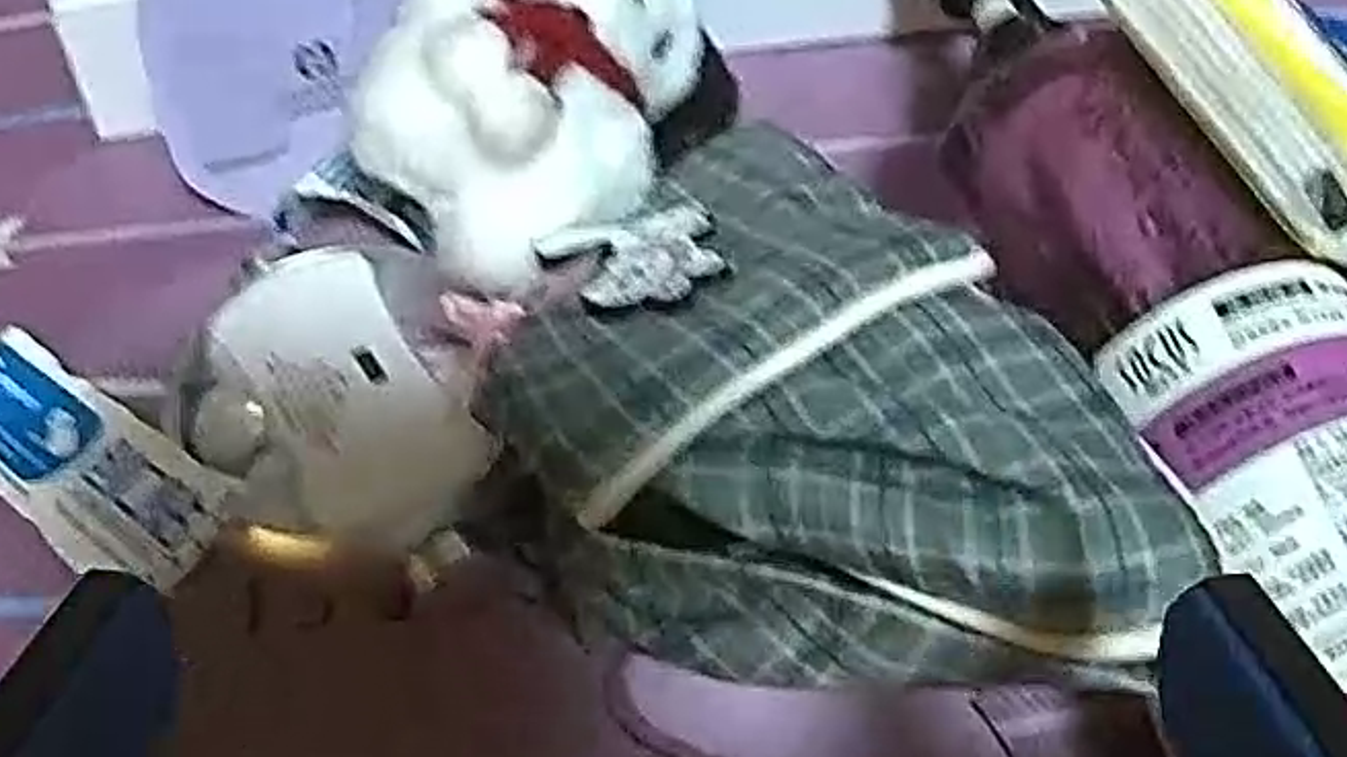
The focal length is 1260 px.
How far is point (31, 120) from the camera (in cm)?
26.8
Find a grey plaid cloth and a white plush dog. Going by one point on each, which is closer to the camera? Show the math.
Grey plaid cloth: at (938, 467), depth ≈ 14.6 cm
White plush dog: at (537, 68), depth ≈ 19.9 cm
Depths: 14.6 < 19.9
Answer: grey plaid cloth
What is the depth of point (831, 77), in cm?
27.6
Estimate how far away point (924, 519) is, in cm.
14.2
